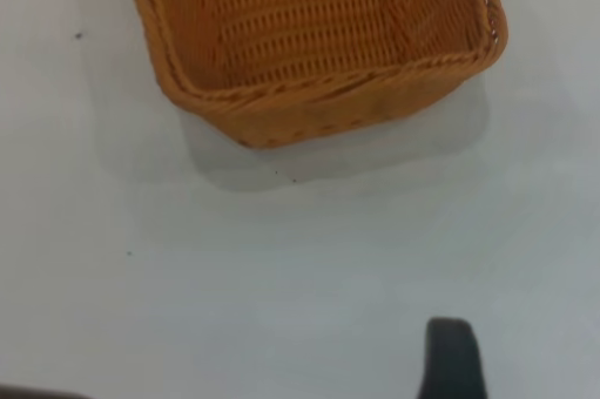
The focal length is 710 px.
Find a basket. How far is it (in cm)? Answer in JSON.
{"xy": [302, 21], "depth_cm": 49.7}
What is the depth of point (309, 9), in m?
0.501
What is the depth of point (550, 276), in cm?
43.7
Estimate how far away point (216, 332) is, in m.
0.415
